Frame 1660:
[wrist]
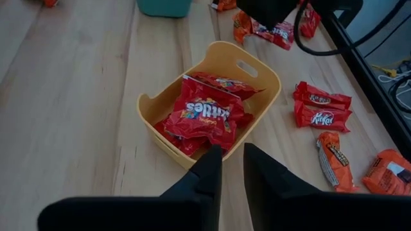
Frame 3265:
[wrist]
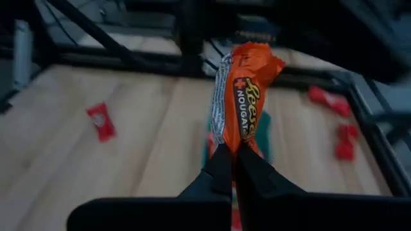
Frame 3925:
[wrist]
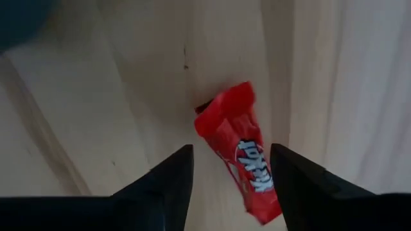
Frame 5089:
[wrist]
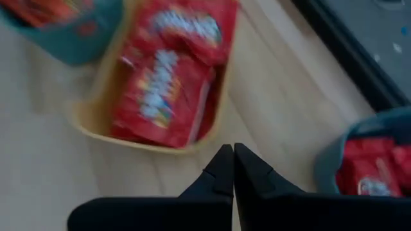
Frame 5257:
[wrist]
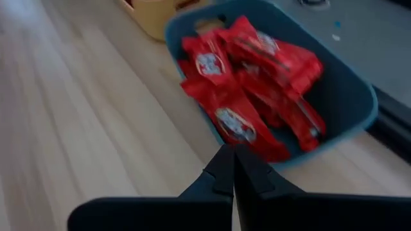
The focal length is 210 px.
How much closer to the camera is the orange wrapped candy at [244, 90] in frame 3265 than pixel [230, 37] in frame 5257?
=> 0.066 meters
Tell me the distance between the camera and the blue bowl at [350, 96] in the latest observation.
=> 0.145 meters
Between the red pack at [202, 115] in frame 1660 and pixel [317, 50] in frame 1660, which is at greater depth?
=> Pixel [317, 50] in frame 1660
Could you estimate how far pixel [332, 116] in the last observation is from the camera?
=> 0.160 meters
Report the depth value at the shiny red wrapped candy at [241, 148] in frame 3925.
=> 0.110 meters
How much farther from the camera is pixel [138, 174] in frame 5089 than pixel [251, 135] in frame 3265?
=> 0.078 meters
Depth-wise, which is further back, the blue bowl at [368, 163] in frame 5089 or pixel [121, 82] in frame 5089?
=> Pixel [121, 82] in frame 5089
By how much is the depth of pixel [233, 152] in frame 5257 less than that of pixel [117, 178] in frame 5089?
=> 0.086 meters
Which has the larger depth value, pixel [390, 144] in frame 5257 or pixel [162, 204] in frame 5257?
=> Pixel [390, 144] in frame 5257
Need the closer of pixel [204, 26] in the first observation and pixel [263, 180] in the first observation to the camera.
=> Pixel [263, 180] in the first observation
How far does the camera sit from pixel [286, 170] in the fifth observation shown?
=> 0.172 meters
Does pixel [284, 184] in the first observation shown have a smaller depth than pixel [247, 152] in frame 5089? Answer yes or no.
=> Yes
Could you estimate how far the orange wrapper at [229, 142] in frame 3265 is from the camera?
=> 0.100 meters
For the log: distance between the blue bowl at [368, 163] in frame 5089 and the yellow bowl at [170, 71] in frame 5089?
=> 0.152 meters
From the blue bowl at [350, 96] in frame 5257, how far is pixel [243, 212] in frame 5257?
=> 0.120 meters
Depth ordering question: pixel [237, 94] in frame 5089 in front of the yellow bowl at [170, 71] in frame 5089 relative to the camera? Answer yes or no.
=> No
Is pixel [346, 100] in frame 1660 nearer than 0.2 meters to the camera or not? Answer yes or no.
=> No
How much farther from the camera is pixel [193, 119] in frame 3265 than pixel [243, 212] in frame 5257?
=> 0.340 meters
